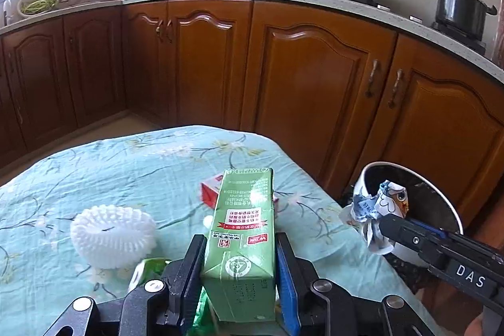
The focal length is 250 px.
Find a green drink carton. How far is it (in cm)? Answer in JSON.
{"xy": [237, 275], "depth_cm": 9.2}
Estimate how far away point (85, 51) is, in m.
1.027
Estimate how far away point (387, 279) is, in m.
0.226
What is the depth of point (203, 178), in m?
0.344
